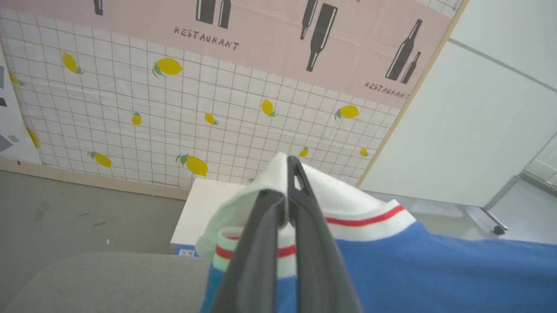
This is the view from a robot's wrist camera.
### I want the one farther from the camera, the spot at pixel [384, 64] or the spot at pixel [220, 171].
The spot at pixel [220, 171]

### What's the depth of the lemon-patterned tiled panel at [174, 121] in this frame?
71.2 centimeters

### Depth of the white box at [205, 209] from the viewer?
74.6 centimeters

